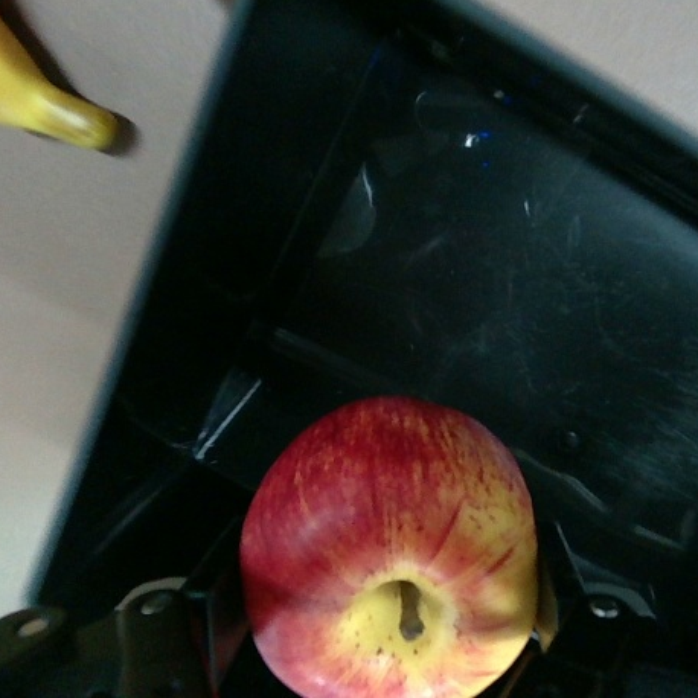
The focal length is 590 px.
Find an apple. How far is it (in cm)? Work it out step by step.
Position in the image: (386, 540)
Endpoints: (240, 547), (537, 547)
Apparent span = 537 - 240 = 297 px
Real span ≈ 6.7 cm
Depth = focal length × real span / apparent span = 590 × 6.7 / 297 = 13.3 cm
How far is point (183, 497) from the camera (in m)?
0.276
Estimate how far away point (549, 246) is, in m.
0.240
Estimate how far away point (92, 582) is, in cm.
22.1
